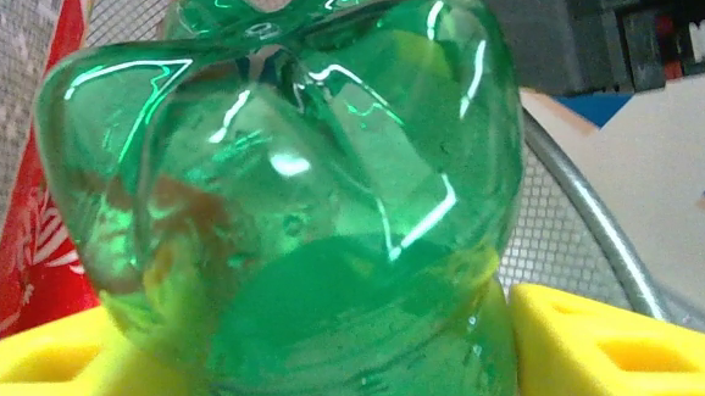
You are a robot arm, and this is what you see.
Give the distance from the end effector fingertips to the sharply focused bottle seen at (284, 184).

The gap is 4.6 cm.

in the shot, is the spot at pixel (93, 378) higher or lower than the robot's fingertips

The spot at pixel (93, 378) is lower in the shot.

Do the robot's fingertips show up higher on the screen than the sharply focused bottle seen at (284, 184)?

No.

